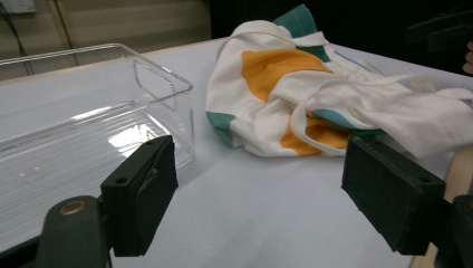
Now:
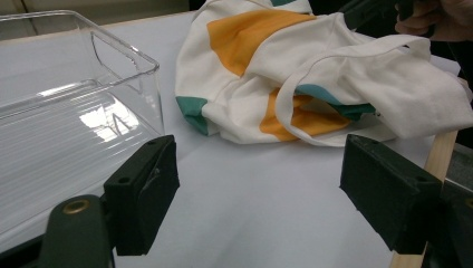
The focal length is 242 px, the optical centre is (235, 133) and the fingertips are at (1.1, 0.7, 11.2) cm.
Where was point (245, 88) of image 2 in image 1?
[268, 109]
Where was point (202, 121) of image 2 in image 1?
[228, 133]
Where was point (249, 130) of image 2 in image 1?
[271, 144]
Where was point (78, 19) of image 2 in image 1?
[124, 50]
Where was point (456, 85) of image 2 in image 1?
[462, 106]
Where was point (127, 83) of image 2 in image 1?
[163, 102]
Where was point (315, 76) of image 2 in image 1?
[327, 100]
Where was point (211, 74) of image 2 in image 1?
[239, 97]
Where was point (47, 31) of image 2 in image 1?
[92, 61]
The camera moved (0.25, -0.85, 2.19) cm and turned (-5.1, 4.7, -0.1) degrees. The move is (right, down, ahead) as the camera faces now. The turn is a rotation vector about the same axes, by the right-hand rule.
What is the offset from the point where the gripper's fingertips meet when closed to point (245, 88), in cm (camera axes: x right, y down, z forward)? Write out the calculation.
In image 1: (268, 109)
Lens distortion: small
Corrected for the turn = (268, 109) rotated by (5.1, -4.7, 0.1) degrees = (248, 87)
Parallax in x = 248 − 245 = 3 px, too small to triangulate
Estimated depth ≈ 25.9 cm
Right of the camera = (x − centre x) × depth ÷ focal length = (245 − 235) × 25.9 ÷ 242 = 1.1 cm
Down from the camera = (y − centre y) × depth ÷ focal length = (88 − 133) × 25.9 ÷ 242 = -4.8 cm
Offset = (right, down, depth) − fingertips = (1.1, -4.8, 25.9) − (1.1, 0.7, 11.2) = (0.0, -5.5, 14.7) cm
If I closed now, would that point be between the fingertips? no
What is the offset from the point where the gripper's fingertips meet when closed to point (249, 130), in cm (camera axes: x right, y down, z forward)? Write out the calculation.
In image 1: (271, 144)
Lens distortion: small
Corrected for the turn = (271, 144) rotated by (5.1, -4.7, 0.1) degrees = (251, 122)
Parallax in y = 122 − 130 = -8 px, too small to triangulate
Estimated depth ≈ 22.9 cm
Right of the camera = (x − centre x) × depth ÷ focal length = (249 − 235) × 22.9 ÷ 242 = 1.3 cm
Down from the camera = (y − centre y) × depth ÷ focal length = (130 − 133) × 22.9 ÷ 242 = -0.3 cm
Offset = (right, down, depth) − fingertips = (1.3, -0.3, 22.9) − (1.1, 0.7, 11.2) = (0.2, -1.0, 11.7) cm
If I closed now, would that point be between the fingertips? no
